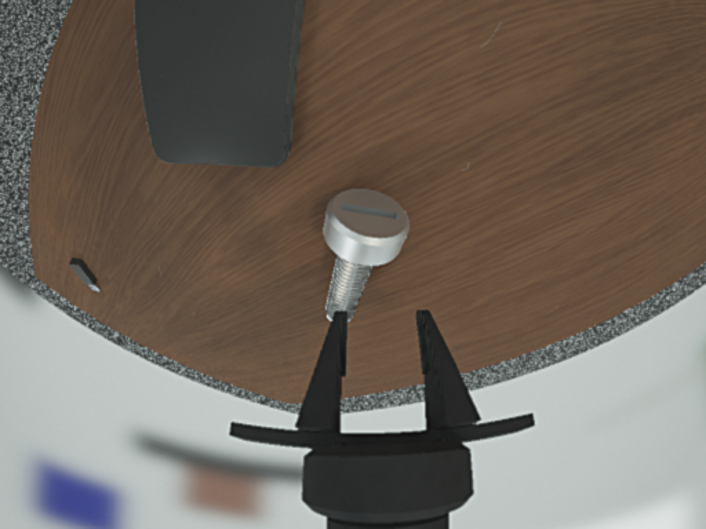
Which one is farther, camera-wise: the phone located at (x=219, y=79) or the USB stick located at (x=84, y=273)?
the USB stick

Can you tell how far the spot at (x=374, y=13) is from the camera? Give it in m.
0.072 m

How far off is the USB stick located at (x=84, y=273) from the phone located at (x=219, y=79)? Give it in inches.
9.4 in

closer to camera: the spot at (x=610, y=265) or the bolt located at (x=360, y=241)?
the bolt located at (x=360, y=241)

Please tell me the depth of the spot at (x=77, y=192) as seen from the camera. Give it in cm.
12.2 cm

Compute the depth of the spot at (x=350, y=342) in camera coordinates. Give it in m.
0.271 m

